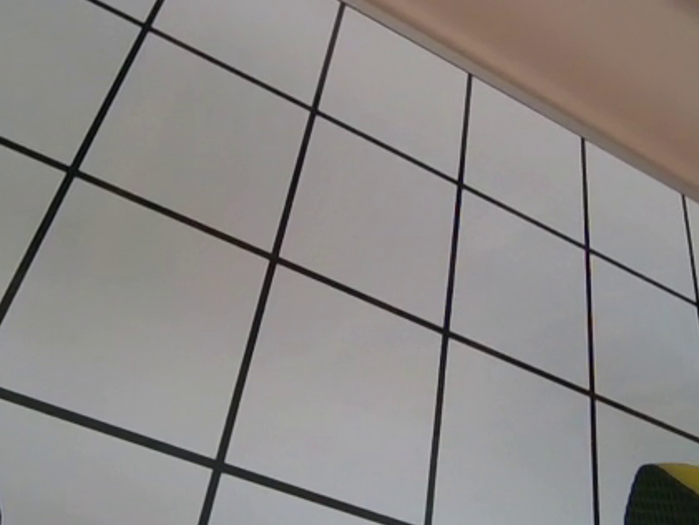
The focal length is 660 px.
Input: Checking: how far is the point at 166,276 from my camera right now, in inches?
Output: The depth is 11.1 in.
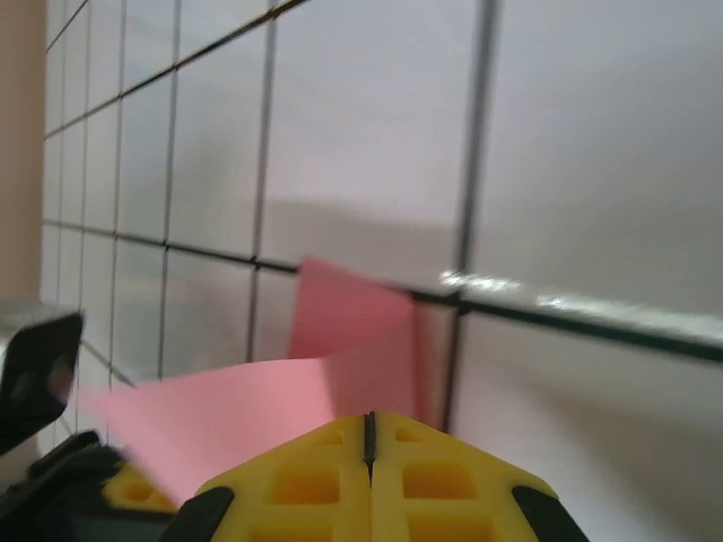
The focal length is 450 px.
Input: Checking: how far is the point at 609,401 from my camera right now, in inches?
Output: The depth is 3.5 in.
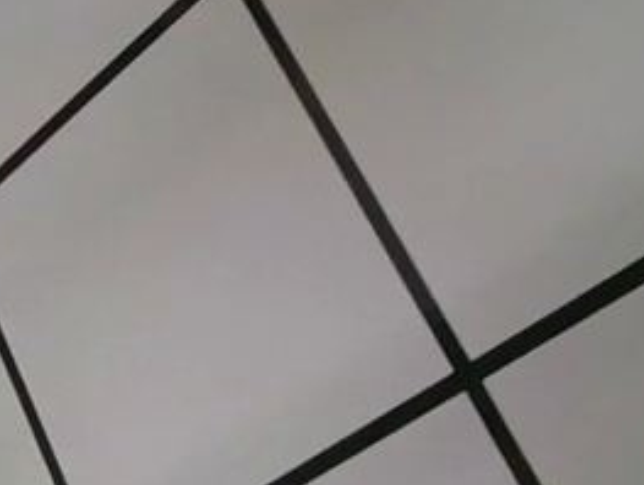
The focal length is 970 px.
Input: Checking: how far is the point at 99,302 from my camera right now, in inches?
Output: The depth is 8.6 in.
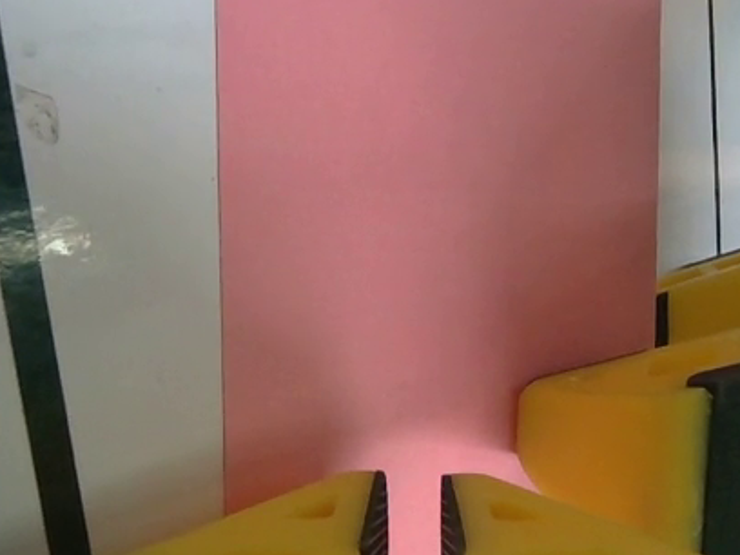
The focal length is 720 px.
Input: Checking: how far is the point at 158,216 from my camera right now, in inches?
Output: The depth is 3.1 in.
